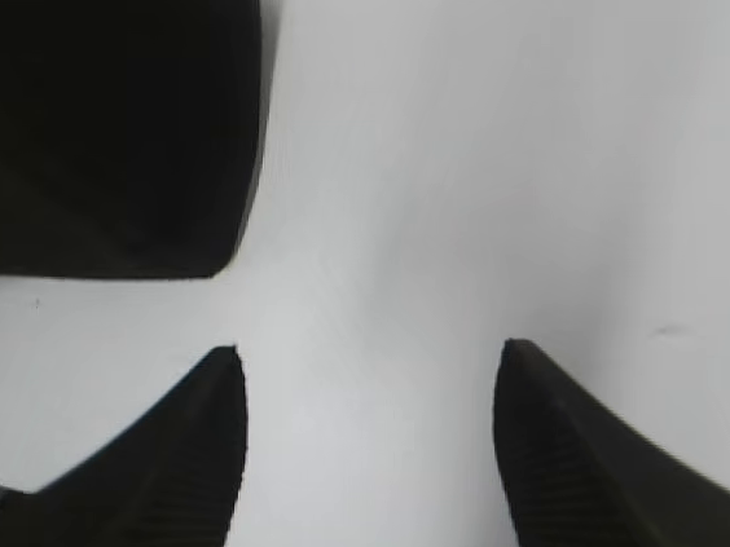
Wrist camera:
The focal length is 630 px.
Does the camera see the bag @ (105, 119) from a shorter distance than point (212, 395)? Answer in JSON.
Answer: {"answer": false}
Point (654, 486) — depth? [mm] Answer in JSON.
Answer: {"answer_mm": 74}
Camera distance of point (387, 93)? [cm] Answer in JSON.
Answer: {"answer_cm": 33.1}
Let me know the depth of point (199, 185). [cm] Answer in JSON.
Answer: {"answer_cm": 28.1}
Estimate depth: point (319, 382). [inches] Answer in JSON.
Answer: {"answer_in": 13.1}
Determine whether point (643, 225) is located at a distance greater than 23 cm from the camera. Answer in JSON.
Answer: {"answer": true}
